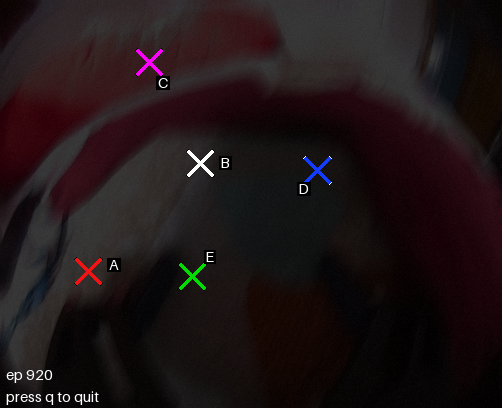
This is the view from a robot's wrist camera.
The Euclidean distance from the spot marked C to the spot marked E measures 0.354 m.
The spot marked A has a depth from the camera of 0.090 m.
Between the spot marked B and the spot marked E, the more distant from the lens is the spot marked B.
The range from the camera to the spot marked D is 0.152 m.
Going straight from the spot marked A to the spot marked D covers 0.190 m.
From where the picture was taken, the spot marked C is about 0.238 m away.
